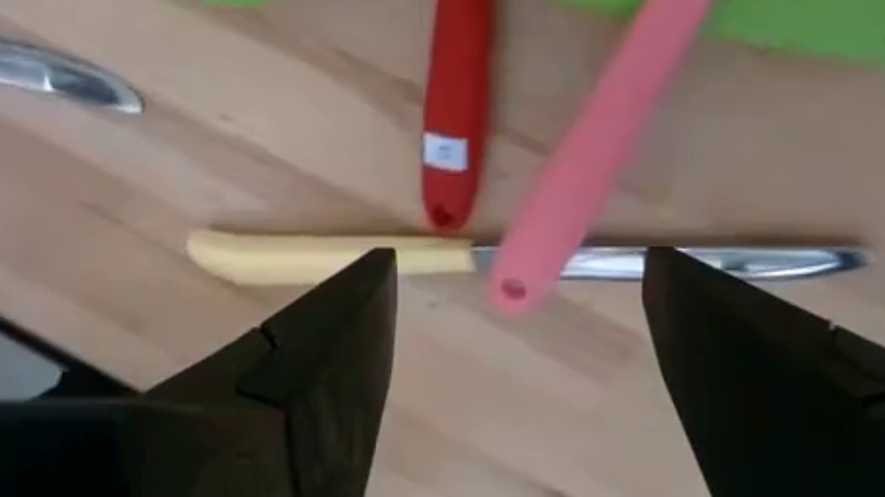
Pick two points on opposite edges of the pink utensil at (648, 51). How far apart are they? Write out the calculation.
Real span ≈ 1.3 cm
Endpoints: (626, 38), (676, 68)
Apparent span = √((676 - 626)² + (68 - 38)²) = 58 px
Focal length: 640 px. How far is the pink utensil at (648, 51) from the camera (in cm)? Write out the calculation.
Depth = focal length · real span / apparent span = 640 · 1.3 / 58 = 14.3 cm
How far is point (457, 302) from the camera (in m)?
0.22
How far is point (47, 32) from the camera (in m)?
0.22
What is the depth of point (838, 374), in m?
0.06
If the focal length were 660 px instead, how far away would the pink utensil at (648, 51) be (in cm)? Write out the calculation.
Depth = focal length · real span / apparent span = 660 · 1.3 / 58 = 14.8 cm
